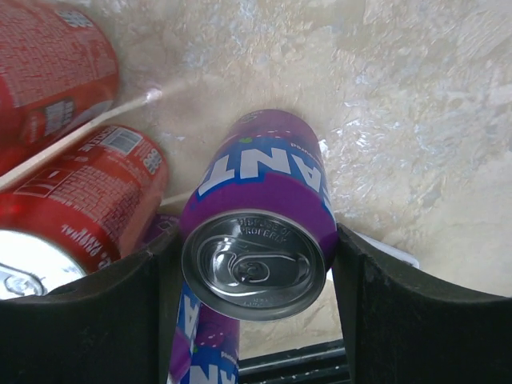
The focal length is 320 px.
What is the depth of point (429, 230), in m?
0.253
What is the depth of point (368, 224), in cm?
24.9
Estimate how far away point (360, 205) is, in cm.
24.0
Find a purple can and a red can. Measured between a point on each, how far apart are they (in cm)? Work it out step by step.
Purple can: pixel (258, 223), depth ≈ 10.6 cm
Red can: pixel (81, 212), depth ≈ 12.2 cm
Offset in the image plane ≈ 7.0 cm
Depth offset = 12.2 − 10.6 = 1.6 cm
Straight-line distance = √(offset in the image plane² + depth offset²) = √(7.0² + 1.6²) = 7.2 cm
